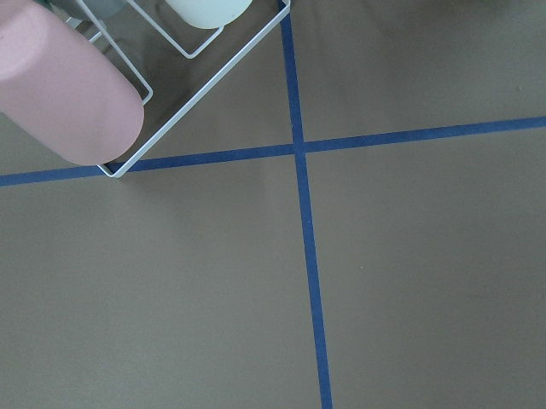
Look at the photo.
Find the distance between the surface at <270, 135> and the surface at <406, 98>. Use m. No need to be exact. roughly 0.13 metres
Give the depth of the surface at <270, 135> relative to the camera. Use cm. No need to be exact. 36 centimetres or so.
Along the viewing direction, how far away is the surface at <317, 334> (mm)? Around 362 millimetres.
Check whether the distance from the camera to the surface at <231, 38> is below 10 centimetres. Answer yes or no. No.
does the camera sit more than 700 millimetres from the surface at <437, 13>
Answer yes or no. No.
